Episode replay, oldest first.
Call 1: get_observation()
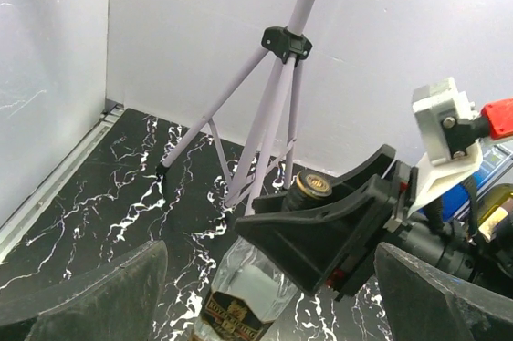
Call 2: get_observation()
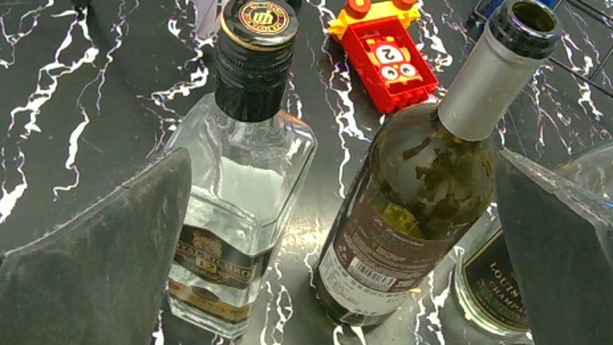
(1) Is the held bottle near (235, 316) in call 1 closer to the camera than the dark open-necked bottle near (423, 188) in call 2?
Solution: nope
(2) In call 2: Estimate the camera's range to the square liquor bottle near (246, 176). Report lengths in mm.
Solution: approximately 230mm
